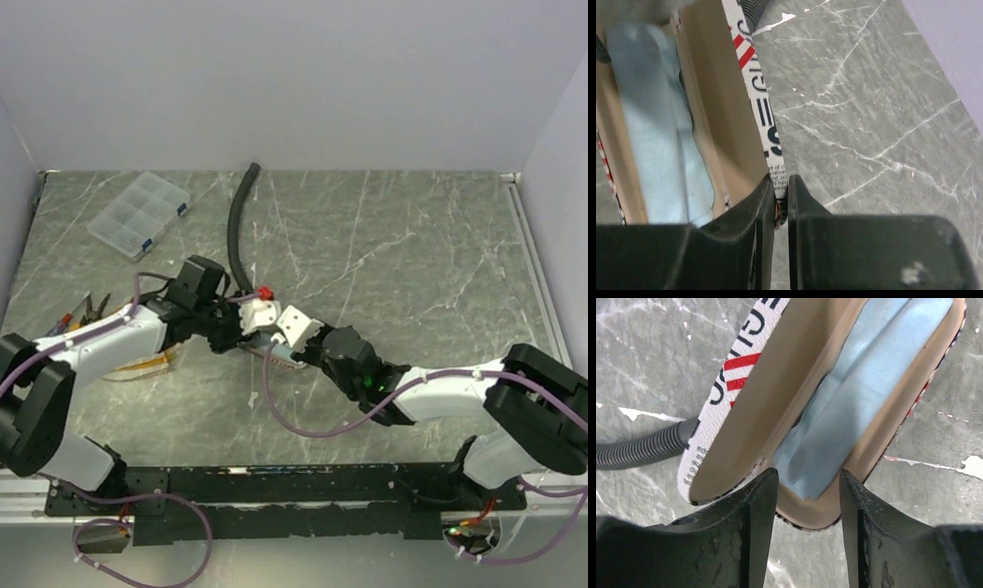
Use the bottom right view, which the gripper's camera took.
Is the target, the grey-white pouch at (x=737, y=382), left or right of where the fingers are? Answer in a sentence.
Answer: Relative to the gripper, the grey-white pouch at (x=737, y=382) is on the left.
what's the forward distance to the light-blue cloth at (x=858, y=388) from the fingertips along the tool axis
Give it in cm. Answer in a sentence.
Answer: The remaining forward travel before the fingers are even with the light-blue cloth at (x=858, y=388) is 4 centimeters.
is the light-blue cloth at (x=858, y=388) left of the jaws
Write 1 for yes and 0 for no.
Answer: 0
